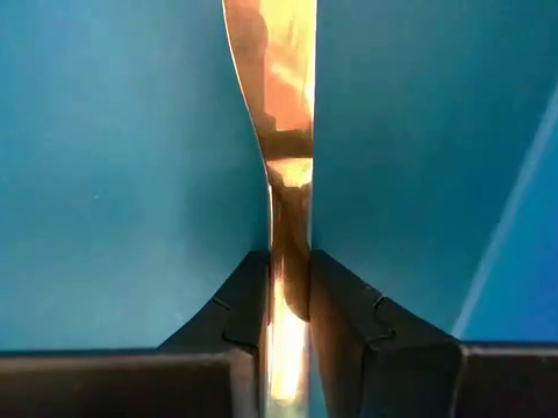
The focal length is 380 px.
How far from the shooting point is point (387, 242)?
0.373ft

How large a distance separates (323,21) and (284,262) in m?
0.062

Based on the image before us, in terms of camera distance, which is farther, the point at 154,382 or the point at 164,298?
the point at 164,298

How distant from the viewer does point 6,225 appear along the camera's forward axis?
4.06 inches

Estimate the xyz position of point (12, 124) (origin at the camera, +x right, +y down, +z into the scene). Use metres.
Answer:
(-0.070, -0.022, 0.095)

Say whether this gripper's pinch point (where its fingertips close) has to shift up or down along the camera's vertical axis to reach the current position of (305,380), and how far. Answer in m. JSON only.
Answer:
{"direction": "down", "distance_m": 0.032}

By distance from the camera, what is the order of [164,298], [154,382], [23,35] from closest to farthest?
[154,382], [23,35], [164,298]

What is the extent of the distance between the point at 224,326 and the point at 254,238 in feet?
0.141

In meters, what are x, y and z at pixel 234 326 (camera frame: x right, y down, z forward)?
(-0.008, 0.020, 0.064)

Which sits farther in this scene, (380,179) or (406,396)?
(380,179)

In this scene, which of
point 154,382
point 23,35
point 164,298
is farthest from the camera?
point 164,298

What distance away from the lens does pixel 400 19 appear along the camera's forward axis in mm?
95

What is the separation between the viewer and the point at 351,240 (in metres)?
0.112

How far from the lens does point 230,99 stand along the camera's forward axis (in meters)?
0.093

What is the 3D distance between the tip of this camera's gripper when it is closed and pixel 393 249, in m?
0.031

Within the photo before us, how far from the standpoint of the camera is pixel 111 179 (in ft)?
0.333

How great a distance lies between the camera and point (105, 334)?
11.6 cm

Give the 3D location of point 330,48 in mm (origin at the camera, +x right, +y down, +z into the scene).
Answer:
(13, -40, 94)

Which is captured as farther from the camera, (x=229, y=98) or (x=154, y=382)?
(x=229, y=98)

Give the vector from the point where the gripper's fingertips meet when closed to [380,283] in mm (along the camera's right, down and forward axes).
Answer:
(27, 5, 8)

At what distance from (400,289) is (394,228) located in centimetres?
2.0

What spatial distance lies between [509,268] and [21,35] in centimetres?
15.0

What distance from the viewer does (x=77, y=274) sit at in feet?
0.361

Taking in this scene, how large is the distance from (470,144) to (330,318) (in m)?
0.064

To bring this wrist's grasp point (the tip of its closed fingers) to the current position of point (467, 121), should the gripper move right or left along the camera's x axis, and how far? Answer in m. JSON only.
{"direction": "right", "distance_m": 0.047}

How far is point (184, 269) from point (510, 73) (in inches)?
4.10

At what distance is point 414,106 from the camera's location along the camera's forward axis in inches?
4.03
